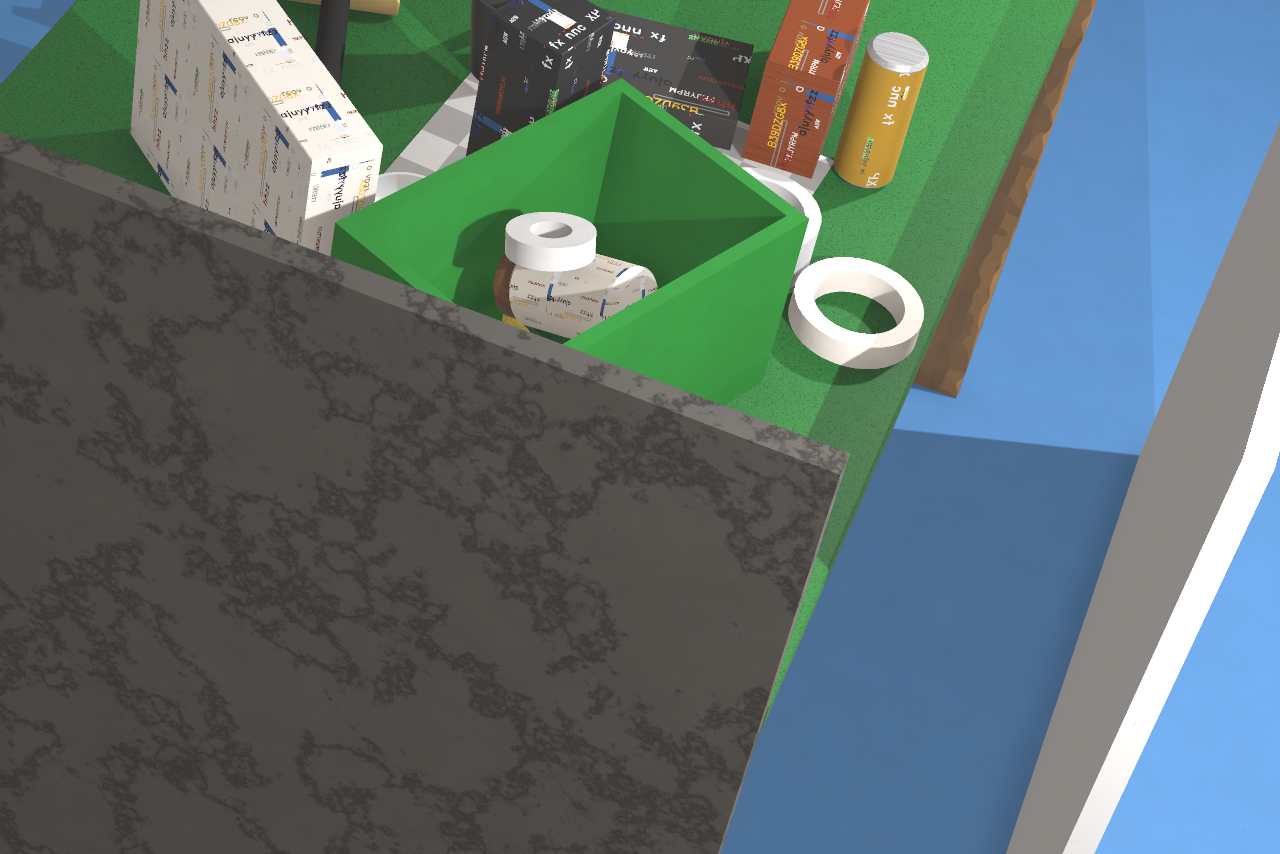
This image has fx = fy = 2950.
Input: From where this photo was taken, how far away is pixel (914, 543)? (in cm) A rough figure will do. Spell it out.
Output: three hundred twenty-one centimetres
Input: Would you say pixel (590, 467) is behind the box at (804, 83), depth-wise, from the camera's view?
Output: no
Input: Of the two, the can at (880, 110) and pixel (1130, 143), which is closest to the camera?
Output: the can at (880, 110)
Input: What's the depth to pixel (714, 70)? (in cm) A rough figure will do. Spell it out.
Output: two hundred fifty-six centimetres
